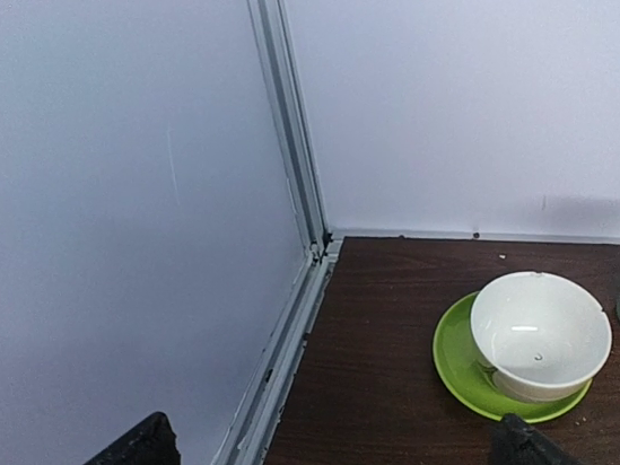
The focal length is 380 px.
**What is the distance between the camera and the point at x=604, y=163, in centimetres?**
approximately 36.3 centimetres

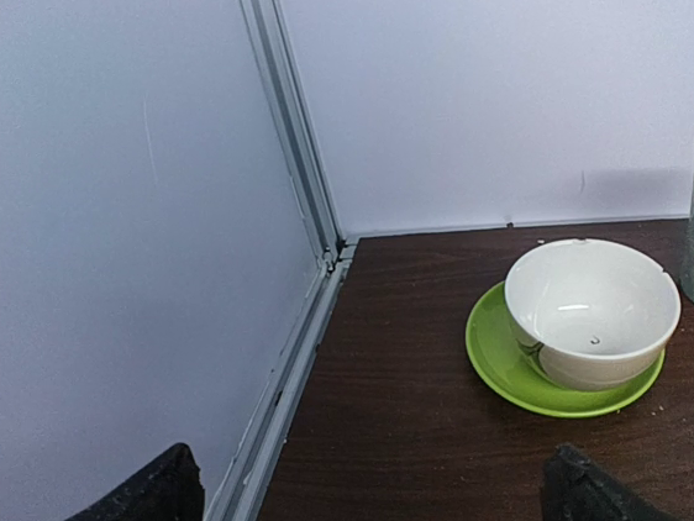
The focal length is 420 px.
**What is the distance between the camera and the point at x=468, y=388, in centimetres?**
approximately 27.5 centimetres

